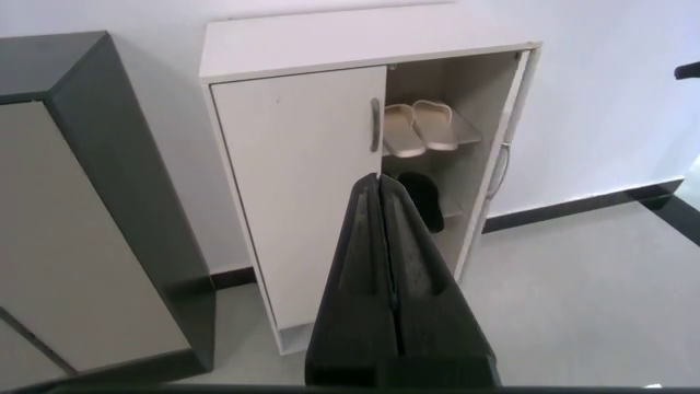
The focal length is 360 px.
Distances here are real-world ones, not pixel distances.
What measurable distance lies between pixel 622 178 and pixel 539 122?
452 mm

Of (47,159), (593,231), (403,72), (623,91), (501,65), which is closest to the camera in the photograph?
(47,159)

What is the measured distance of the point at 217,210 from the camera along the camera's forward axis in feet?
2.738

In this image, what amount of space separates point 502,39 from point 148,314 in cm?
74.4

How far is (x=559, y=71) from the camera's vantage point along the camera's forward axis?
811mm

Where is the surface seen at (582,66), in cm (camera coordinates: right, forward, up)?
(52.4, 81.5, 30.1)

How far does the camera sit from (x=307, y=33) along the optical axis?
52.3 cm

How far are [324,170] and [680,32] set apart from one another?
88.6 centimetres

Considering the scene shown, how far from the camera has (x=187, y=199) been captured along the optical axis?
80.2 centimetres

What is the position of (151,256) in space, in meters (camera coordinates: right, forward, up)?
(-0.337, 0.625, -0.096)

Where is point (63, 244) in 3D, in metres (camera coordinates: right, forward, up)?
(-0.414, 0.532, -0.064)

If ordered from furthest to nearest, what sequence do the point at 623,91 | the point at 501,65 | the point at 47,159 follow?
the point at 623,91 → the point at 501,65 → the point at 47,159

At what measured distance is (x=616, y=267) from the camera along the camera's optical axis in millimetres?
1031

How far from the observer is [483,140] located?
2.085 ft

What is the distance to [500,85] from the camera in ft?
1.862

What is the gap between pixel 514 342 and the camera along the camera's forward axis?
88.5cm

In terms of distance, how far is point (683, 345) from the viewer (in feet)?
2.909

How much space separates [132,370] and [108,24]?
67.5 cm

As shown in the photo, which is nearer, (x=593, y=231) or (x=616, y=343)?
(x=616, y=343)

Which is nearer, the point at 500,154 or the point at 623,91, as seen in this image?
the point at 500,154

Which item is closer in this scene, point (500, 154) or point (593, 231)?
point (500, 154)

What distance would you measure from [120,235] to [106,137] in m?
0.144

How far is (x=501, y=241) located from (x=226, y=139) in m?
0.885
